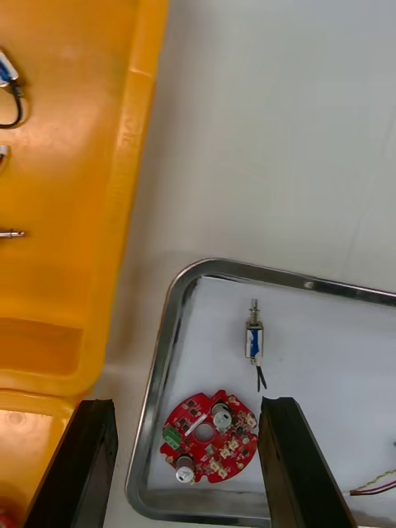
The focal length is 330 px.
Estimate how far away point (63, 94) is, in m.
0.242
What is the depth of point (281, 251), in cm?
28.9
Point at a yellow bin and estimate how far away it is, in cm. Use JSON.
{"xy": [88, 87], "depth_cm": 24.3}
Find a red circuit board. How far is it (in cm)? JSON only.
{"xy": [228, 454], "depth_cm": 30.3}
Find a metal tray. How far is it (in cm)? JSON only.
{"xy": [245, 505], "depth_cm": 32.8}
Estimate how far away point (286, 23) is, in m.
0.252
